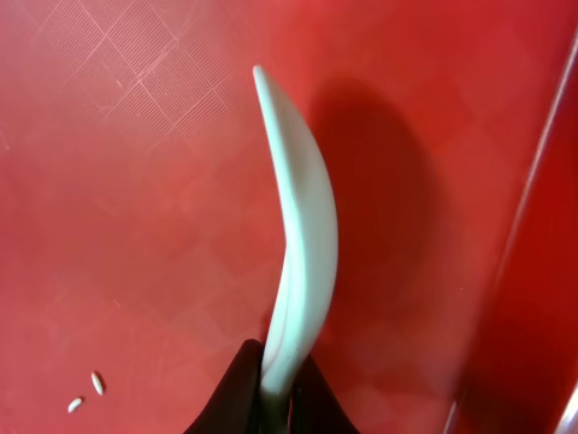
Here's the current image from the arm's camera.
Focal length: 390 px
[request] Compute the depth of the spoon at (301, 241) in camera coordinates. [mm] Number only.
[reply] 77
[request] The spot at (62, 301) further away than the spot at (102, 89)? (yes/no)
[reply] Yes.
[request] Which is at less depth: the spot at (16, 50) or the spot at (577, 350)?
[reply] spot at (577, 350)
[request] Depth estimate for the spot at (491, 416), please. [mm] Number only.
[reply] 83
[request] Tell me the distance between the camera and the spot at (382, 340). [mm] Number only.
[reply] 91
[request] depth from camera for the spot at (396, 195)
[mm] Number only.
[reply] 82
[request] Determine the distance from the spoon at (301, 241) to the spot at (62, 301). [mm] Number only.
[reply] 77
